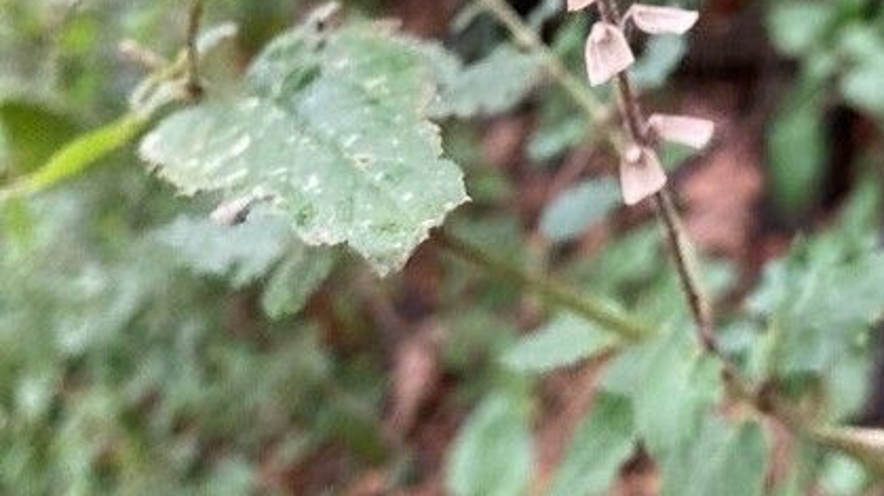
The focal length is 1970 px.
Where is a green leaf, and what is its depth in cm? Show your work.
Position in the image: (323, 144)
Opposite edges: (163, 123), (454, 165)
Size in the image = √((454 - 163)² + (165 - 123)²) = 294 px
True size ≈ 2.7 cm
Distance = focal length · true size / size in the image = 1970 · 2.7 / 294 = 18.1 cm
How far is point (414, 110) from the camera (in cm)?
18.3
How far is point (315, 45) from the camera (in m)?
0.198
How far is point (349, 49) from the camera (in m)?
0.193
